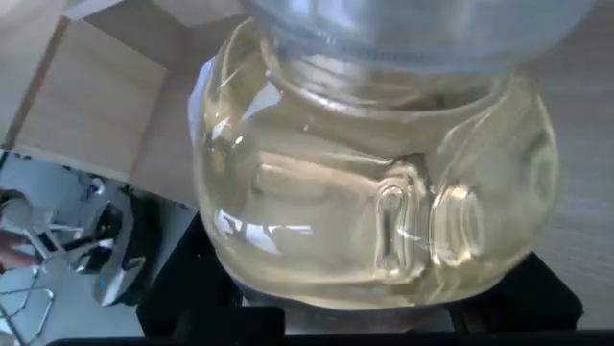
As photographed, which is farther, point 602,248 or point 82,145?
point 82,145

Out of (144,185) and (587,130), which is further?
(144,185)

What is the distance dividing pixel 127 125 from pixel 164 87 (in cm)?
14.2

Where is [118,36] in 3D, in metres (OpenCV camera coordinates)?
(-0.468, -0.337, 0.778)

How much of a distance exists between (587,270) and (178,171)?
696 millimetres

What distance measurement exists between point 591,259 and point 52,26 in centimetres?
100.8

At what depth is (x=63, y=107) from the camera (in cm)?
72.4

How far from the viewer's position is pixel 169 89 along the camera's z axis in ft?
2.731

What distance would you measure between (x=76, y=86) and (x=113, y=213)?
132.7 centimetres

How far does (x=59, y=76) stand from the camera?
708 mm

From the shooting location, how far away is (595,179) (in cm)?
31.8

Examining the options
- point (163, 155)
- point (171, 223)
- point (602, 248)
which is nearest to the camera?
point (602, 248)

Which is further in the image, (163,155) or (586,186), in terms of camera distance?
(163,155)

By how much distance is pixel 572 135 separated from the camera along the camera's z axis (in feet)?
1.109

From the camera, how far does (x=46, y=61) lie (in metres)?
0.683

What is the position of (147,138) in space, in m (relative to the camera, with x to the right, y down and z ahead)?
(-0.418, -0.085, 0.823)

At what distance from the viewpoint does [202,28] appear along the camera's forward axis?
31.53 inches

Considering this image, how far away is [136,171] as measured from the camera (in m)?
0.804

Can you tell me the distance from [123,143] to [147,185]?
0.175m

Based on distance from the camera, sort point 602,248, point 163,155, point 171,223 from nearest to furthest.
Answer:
point 602,248, point 163,155, point 171,223

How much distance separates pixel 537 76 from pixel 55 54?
910 mm

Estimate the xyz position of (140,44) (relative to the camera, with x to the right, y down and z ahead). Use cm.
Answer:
(-43.5, -33.2, 82.0)

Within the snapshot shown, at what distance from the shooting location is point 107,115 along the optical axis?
0.801 metres
